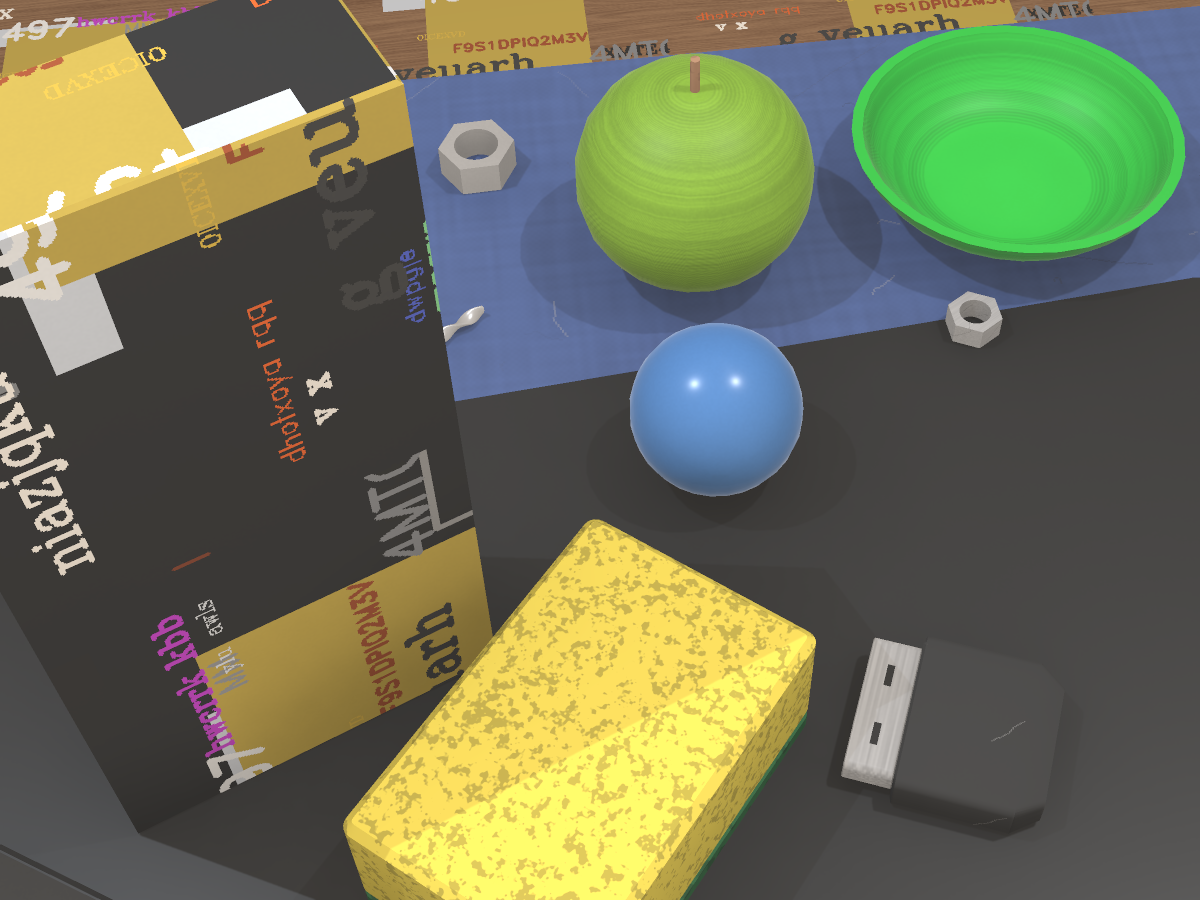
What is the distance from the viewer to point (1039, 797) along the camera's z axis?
383 millimetres

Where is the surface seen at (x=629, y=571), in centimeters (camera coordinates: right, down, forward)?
(0.6, 2.7, 38.8)

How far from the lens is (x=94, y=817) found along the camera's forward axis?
39.9 cm

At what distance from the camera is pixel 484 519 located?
445 millimetres

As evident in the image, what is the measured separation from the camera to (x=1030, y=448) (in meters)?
0.452

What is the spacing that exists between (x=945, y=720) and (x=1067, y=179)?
0.185 metres

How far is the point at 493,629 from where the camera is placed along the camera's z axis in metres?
0.425

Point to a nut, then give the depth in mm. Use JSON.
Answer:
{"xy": [977, 310], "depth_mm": 477}

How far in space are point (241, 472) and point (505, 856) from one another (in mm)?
93

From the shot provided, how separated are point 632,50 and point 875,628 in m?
1.120

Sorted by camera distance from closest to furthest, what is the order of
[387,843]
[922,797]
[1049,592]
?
[387,843] < [922,797] < [1049,592]

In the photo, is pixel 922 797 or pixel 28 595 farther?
pixel 922 797

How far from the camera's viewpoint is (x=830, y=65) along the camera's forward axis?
543mm

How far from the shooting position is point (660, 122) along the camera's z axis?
1.466ft

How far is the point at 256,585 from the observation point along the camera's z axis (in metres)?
0.352

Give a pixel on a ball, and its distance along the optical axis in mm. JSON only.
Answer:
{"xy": [716, 409], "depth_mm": 415}

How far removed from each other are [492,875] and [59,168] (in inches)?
6.34

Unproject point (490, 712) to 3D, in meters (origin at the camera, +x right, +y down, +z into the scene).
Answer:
(-0.023, 0.055, 0.369)

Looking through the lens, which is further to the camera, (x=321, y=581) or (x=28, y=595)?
(x=321, y=581)
